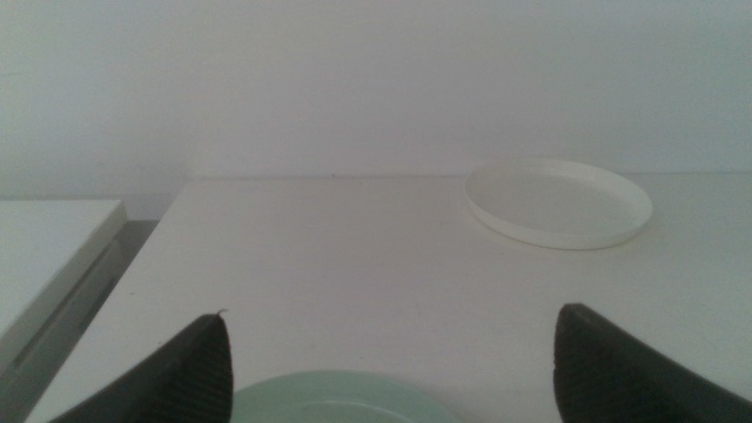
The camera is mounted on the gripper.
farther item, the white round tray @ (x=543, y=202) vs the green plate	white round tray
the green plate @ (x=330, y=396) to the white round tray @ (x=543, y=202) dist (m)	0.353
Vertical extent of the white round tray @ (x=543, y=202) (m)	0.016
